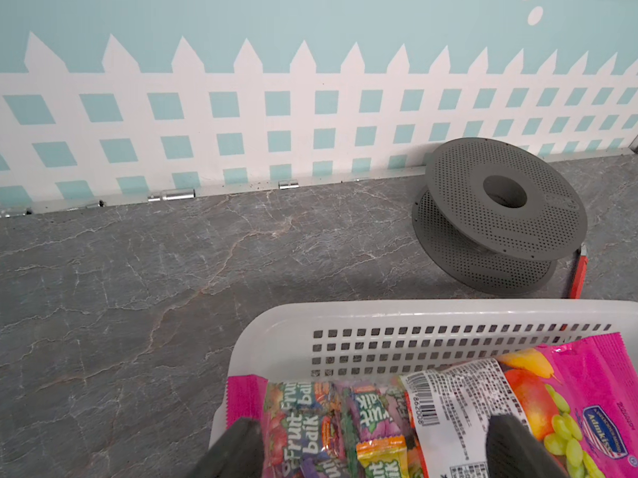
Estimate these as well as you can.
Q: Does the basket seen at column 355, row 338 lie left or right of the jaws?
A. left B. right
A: A.
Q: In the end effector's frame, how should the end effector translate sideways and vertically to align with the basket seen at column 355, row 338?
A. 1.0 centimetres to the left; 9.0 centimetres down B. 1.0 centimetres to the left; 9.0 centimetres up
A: A.
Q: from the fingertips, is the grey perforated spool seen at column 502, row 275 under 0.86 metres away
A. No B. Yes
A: B.
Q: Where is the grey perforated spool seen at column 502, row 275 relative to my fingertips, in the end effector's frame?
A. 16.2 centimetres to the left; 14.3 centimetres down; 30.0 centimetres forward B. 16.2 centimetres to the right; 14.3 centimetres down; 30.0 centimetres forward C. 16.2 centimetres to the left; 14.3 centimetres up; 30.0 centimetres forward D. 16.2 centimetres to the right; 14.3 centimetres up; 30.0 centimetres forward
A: B.
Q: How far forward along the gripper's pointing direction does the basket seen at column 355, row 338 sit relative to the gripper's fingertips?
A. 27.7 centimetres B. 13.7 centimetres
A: B.
